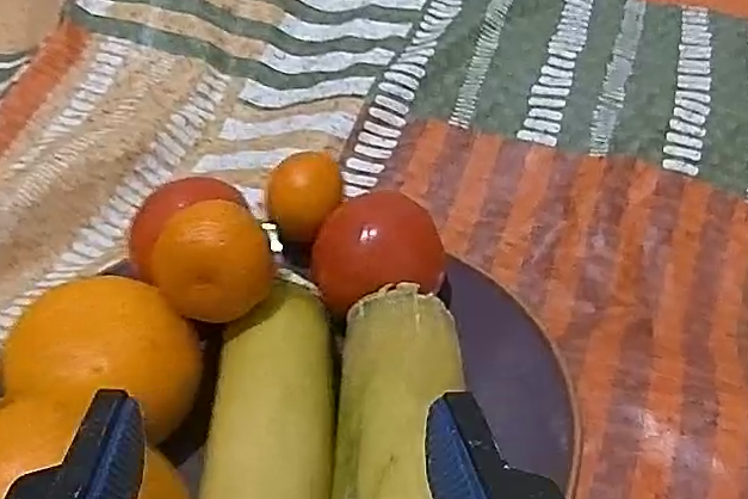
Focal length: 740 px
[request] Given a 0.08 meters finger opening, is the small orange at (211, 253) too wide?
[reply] No.
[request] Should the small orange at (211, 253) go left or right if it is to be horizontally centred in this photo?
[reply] right
